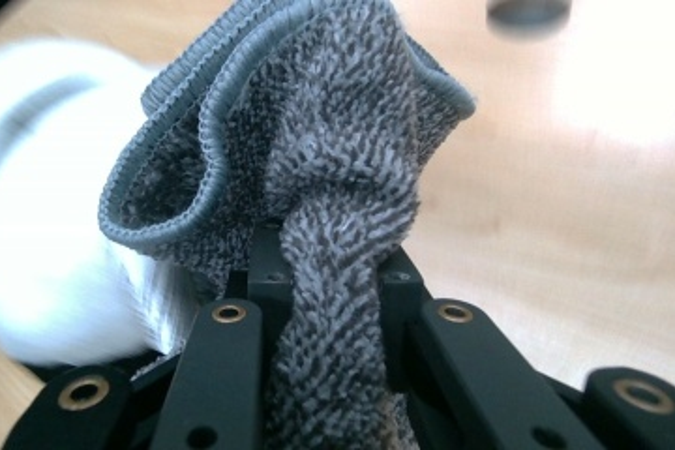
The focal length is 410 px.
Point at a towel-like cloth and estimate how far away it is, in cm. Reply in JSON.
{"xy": [306, 107], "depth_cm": 8.0}
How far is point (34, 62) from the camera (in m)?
0.204
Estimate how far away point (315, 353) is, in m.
0.070
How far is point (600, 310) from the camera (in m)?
0.178
